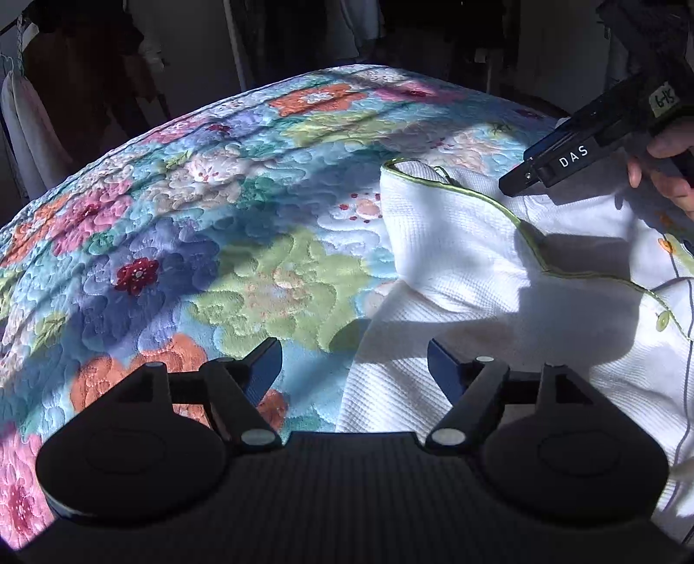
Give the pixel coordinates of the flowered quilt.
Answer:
(208, 226)

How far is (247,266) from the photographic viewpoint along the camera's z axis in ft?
0.793

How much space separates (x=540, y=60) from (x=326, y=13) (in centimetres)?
235.9

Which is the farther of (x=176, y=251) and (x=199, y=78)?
(x=199, y=78)

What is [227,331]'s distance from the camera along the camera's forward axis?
0.201m

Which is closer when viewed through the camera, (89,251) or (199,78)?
(89,251)

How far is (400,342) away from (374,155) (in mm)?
239

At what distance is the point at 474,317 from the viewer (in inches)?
6.72

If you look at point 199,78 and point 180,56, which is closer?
point 180,56

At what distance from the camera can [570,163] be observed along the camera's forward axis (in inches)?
6.64

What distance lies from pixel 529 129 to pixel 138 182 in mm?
554

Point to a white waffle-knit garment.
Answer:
(498, 269)

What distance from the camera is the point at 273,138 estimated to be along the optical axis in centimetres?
40.8

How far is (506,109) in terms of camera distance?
0.445 m

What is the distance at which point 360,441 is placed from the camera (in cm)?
6.0

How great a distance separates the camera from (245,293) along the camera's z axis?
224mm

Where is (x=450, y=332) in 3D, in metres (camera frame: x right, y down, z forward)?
(0.054, 0.034, 0.168)

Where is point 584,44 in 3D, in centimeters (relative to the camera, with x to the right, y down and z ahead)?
(183.2, -177.1, 156.7)

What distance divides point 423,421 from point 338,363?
0.061 m
